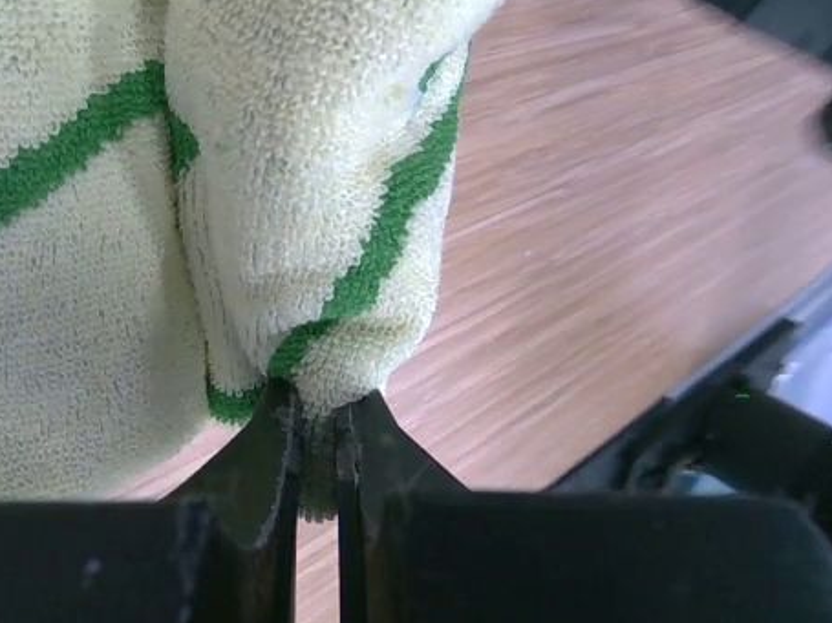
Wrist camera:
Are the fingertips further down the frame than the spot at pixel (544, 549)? No.
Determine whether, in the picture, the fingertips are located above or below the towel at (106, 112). The fingertips appear below the towel at (106, 112) in the picture.
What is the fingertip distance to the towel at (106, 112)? 6.7cm from the fingertips.
